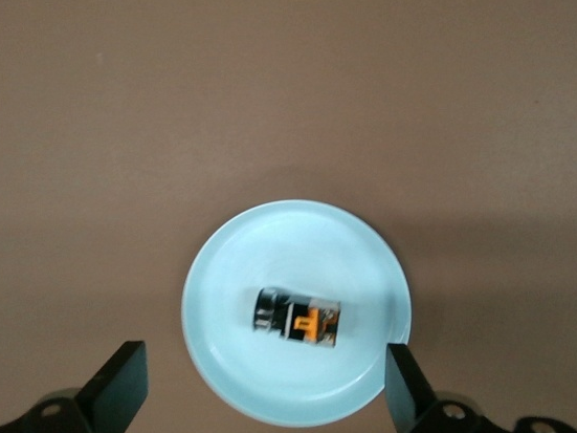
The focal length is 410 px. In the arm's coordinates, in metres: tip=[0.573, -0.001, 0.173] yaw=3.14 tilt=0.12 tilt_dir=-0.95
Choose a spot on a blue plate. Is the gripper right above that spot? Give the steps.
Blue plate: pixel (307, 249)
Where the gripper would land: (295, 287)
Offset right in the picture: about 0.011 m
Offset up in the picture: about 0.033 m
Picture right, in the arm's axes = (cos(yaw), sin(yaw)) = (cos(3.14), sin(3.14)) = (-1.000, 0.002)
Picture up, in the arm's axes = (-sin(yaw), cos(yaw)) = (-0.002, -1.000)
Move = offset right * picture right + offset up * picture up = 0.011 * (-1.000, 0.002) + 0.033 * (-0.002, -1.000) = (-0.011, -0.033) m
New position = tip + move = (0.573, -0.001) + (-0.011, -0.033) = (0.562, -0.034) m
Length of the move = sqrt((-0.011)^2 + (-0.033)^2) = 0.035 m
Lined up (within 0.02 m)? 0.035 >= 0.02, so no
